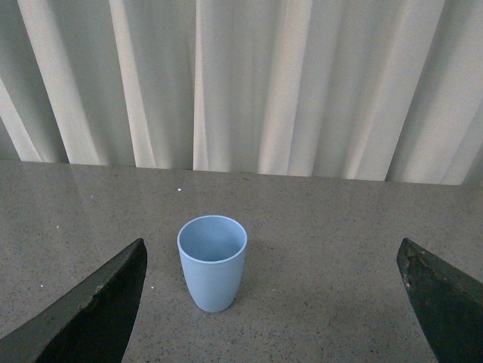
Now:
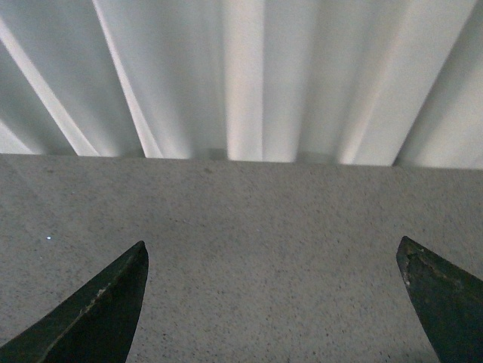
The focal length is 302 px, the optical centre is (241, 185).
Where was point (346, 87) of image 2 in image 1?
[350, 117]
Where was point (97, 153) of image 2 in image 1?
[155, 164]
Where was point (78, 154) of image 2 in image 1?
[137, 165]
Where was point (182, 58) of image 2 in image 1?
[240, 90]
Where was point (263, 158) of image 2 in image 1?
[288, 172]
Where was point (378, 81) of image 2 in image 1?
[372, 109]
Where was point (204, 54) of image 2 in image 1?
[255, 88]
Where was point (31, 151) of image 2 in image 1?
[99, 161]
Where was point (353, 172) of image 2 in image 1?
[356, 184]
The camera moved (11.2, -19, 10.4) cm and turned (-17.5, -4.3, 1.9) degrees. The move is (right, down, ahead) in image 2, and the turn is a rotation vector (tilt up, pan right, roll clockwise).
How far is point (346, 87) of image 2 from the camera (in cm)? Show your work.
Same point in image 1: (350, 117)
Lens distortion: small
Without the rotation = (350, 117) rotated by (17.5, 4.3, -1.9) degrees = (389, 0)
Shift in y = 0 − 87 = -87 px
Pixels from centre = 0 − 185 = -185 px
Depth = (focal length × move down − pixels from centre × move ahead) ÷ shift = (302 × (-19) − (-185) × 10.4) ÷ (-87) = (-5738 − (-1924)) ÷ (-87) = -3814 ÷ (-87) = 43.8 cm
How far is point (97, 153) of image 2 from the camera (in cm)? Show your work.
Same point in image 1: (155, 164)
Lens distortion: small
Without the rotation = (155, 164) rotated by (17.5, 4.3, -1.9) degrees = (172, 70)
Shift in y = 70 − 153 = -83 px
Pixels from centre = 70 − 185 = -115 px
Depth = (focal length × move down − pixels from centre × move ahead) ÷ shift = (302 × (-19) − (-115) × 10.4) ÷ (-83) = (-5738 − (-1196)) ÷ (-83) = -4542 ÷ (-83) = 54.7 cm
